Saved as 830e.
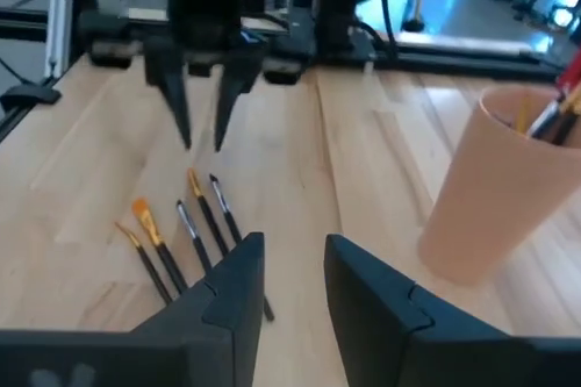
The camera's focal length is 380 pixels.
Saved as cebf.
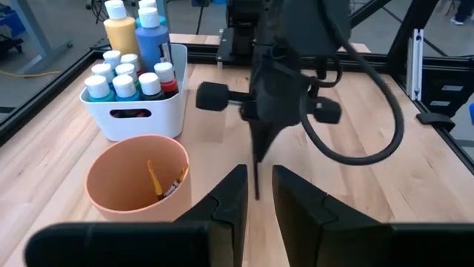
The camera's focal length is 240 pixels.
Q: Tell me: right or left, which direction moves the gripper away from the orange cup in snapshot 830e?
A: Left
